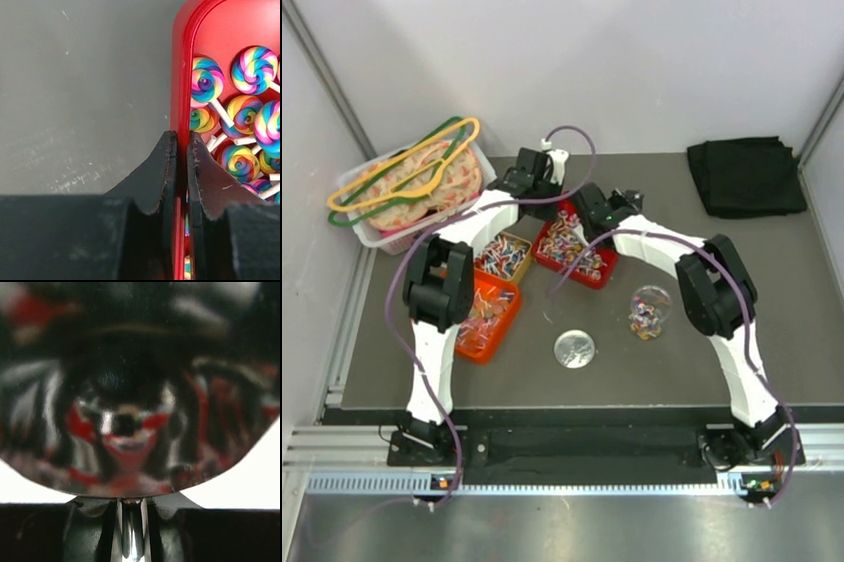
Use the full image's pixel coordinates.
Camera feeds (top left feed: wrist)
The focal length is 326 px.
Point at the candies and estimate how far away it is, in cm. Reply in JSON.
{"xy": [276, 127], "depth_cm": 18.6}
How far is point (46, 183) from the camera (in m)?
0.210
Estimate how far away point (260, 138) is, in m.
0.186
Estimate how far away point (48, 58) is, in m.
0.200
